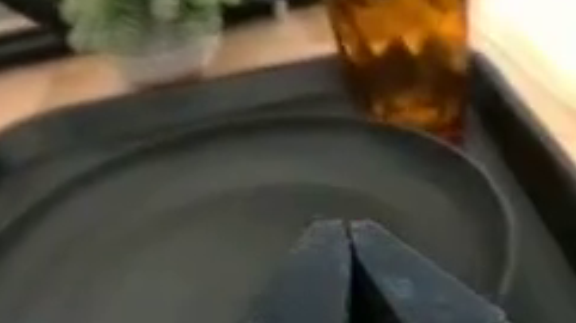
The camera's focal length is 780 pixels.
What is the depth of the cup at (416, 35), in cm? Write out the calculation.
Real size ≈ 7.5 cm
Edge pixels: (334, 37), (466, 34)
Size in the image = √((466 - 334)² + (37 - 34)²) = 132 px
Distance from the camera = focal length · real size / size in the image = 780 · 7.5 / 132 = 44.3 cm
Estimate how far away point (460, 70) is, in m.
0.455
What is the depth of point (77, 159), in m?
0.539
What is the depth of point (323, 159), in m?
0.423
